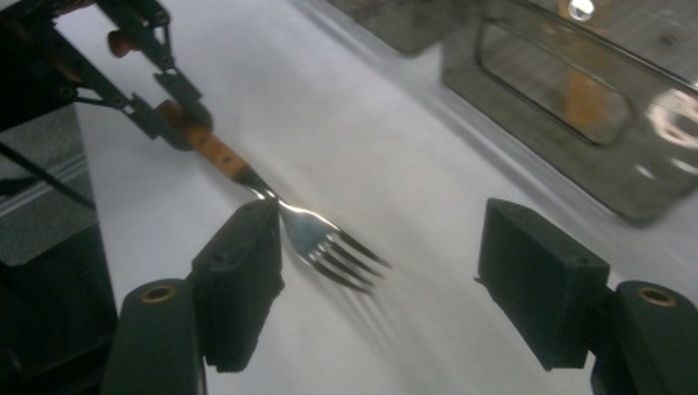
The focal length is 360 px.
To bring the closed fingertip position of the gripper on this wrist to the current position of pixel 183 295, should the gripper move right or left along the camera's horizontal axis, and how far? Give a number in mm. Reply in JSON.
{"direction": "left", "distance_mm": 39}

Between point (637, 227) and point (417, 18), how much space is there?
0.585 feet

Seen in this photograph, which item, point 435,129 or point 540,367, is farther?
point 435,129

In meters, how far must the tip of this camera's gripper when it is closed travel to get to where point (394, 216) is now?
0.09

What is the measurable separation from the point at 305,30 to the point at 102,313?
0.26m

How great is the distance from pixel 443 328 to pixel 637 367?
115 millimetres

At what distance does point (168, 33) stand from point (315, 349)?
0.19 m

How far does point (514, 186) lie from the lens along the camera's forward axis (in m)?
0.20

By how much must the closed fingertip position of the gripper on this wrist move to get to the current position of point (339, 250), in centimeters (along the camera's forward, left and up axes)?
(7.9, 1.3, -2.2)

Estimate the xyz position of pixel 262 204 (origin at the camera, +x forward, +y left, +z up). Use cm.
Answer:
(9.4, 2.2, -0.2)

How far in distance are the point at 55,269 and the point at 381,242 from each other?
0.854ft

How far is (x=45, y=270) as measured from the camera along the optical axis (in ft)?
0.89

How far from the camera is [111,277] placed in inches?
7.95

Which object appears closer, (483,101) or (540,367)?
(540,367)

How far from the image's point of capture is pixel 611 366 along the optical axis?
63 mm

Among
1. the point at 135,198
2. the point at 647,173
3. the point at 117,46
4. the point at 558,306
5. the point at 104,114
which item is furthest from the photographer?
the point at 104,114

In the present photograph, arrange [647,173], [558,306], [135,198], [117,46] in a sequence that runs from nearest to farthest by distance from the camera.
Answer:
[558,306], [647,173], [117,46], [135,198]

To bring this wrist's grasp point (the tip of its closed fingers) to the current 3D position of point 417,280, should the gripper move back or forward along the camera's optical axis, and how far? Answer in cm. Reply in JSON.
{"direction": "forward", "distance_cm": 6.4}

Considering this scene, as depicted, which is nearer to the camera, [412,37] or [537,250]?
[537,250]

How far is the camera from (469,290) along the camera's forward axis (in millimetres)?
171

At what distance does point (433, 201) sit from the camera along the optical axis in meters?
0.20

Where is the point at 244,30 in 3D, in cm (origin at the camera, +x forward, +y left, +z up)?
(31.4, 9.2, 14.7)

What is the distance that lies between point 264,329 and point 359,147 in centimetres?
12.0

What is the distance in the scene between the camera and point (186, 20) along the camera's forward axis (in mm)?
335

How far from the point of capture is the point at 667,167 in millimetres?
141

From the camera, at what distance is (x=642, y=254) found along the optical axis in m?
0.17

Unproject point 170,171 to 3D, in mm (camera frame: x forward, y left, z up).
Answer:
(239, 119, 17)
